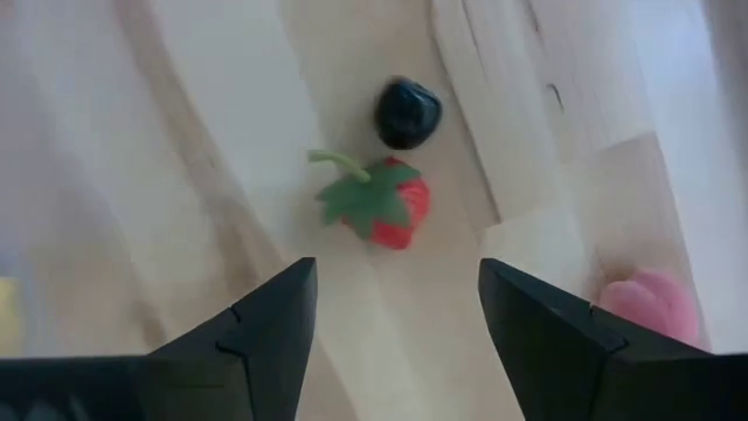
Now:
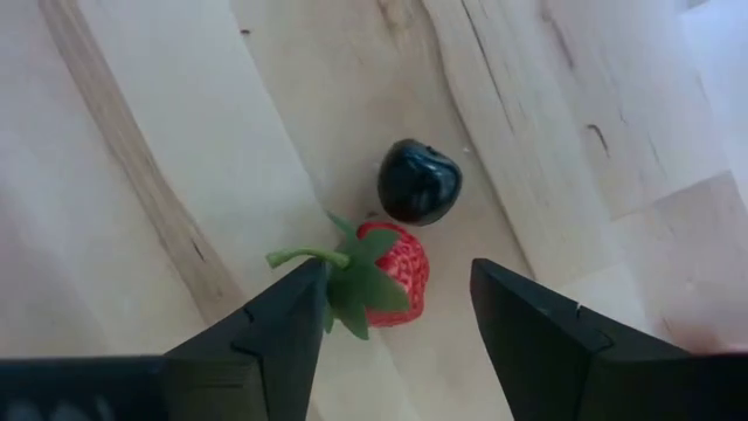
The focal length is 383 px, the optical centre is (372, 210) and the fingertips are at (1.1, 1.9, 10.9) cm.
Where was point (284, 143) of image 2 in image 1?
[296, 76]
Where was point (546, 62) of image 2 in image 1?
[517, 25]
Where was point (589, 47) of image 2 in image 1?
[553, 17]
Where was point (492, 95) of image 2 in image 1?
[470, 46]
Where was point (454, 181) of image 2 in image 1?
[435, 112]
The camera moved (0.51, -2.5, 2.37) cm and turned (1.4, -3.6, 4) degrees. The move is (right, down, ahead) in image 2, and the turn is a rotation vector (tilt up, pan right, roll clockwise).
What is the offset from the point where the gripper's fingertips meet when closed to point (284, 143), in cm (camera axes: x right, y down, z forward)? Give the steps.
In image 1: (296, 76)
Lens distortion: small
With the camera's turn undone = (296, 76) rotated by (-1.4, 3.6, -4) degrees = (313, 92)
Disparity in y = 92 - 143 = -51 px
Pixels from centre = 92 - 210 = -118 px
Depth = (focal length * move down - pixels from centre * move ahead) / disparity = (383 * (-2.5) - (-118) * 2.37) / (-51) = (-957.5 - (-279.66)) / (-51) = -677.84 / (-51) = 13.3 cm
Right of the camera = (x - centre x) * depth / focal length = (284 - 372) * 13.3 / 383 = -3.1 cm
Down from the camera = (y - centre y) * depth / focal length = (143 - 210) * 13.3 / 383 = -2.3 cm
From the fingertips = (right, down, depth) - fingertips = (-3.1, -2.3, 13.3) - (1.1, 1.9, 10.9) = (-4.2, -4.2, 2.4) cm
Would closing now pinch that exact spot? no
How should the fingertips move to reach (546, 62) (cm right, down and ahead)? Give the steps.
In image 1: (517, 25)
Lens distortion: small
With the camera's turn undone = (517, 25) rotated by (-1.4, 3.6, -4) degrees = (530, 21)
Disparity in y = 21 - 62 = -41 px
Pixels from centre = 21 - 210 = -189 px
Depth = (focal length * move down - pixels from centre * move ahead) / disparity = (383 * (-2.5) - (-189) * 2.37) / (-41) = (-957.5 - (-447.93)) / (-41) = -509.57 / (-41) = 12.4 cm
Right of the camera = (x - centre x) * depth / focal length = (546 - 372) * 12.4 / 383 = 5.6 cm
Down from the camera = (y - centre y) * depth / focal length = (62 - 210) * 12.4 / 383 = -4.8 cm
From the fingertips = (right, down, depth) - fingertips = (5.6, -4.8, 12.4) - (1.1, 1.9, 10.9) = (4.5, -6.7, 1.5) cm
Would closing now pinch that exact spot? no
